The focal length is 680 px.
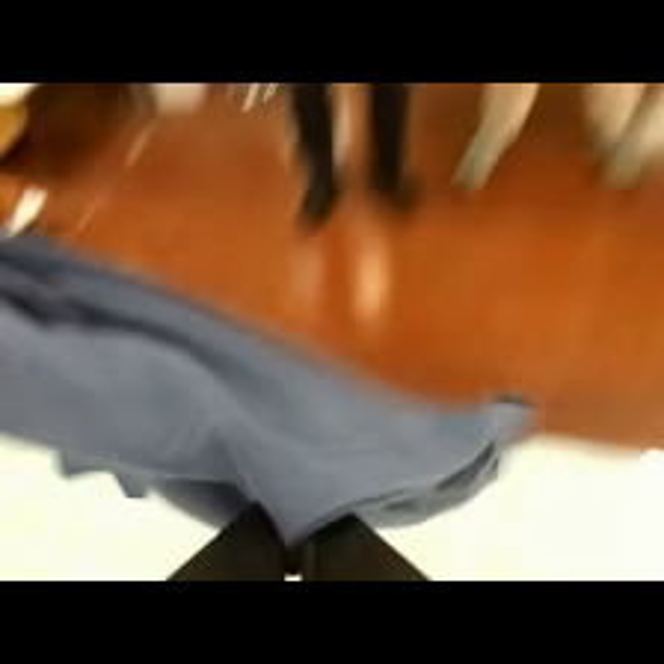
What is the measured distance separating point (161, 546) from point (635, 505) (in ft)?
1.666

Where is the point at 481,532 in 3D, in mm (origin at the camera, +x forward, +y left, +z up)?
(709, -202, -170)

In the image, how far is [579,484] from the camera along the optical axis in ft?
2.386

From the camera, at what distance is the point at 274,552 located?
0.148 meters

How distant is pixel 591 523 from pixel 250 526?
636mm

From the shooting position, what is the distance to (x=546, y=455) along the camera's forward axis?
0.756 meters

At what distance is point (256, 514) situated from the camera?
16.8 cm

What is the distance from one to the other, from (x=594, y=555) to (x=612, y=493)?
2.98 inches

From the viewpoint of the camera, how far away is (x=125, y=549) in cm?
77.0

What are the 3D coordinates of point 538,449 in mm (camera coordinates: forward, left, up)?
(762, -280, -90)

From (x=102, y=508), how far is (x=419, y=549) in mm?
374

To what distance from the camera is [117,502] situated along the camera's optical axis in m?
0.813

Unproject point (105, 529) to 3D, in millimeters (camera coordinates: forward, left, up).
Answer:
(793, 214, -187)

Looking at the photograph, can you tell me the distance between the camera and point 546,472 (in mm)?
741

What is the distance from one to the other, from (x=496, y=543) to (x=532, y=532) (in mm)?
39

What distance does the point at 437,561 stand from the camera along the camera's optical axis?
700 millimetres

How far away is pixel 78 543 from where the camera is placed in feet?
2.584
